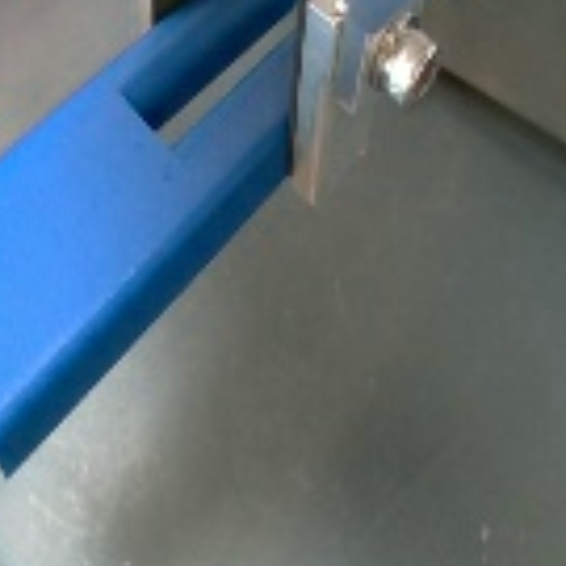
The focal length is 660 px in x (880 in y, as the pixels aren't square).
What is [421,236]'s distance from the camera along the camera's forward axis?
0.785 ft

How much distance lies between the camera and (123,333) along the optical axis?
11.4 centimetres

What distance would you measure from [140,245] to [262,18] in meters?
0.056

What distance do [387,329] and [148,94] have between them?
0.117 metres

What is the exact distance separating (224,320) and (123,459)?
4.7 cm

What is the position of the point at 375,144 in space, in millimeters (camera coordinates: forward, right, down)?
(254, 35, -40)

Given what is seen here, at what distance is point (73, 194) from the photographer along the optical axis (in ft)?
0.389

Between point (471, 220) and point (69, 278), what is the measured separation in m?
0.170

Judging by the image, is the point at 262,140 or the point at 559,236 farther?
the point at 559,236

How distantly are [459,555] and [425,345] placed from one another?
0.164ft

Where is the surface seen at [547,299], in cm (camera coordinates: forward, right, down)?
(23.2, 8.9, 0.4)

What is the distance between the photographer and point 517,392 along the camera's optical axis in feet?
0.718

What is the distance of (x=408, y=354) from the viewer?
222 millimetres

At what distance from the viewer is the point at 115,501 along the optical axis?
7.76 inches

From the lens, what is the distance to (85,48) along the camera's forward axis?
0.876 feet

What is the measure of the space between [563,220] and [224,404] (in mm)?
133

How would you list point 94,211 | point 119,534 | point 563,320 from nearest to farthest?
point 94,211, point 119,534, point 563,320

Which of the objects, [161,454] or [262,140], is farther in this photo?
[161,454]

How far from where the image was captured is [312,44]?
109 mm

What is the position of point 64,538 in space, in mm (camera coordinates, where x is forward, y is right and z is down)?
(192, -64, 57)

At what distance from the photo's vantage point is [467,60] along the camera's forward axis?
0.843 ft

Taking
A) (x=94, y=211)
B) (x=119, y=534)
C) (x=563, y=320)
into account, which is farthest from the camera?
(x=563, y=320)

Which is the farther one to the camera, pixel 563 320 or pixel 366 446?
pixel 563 320
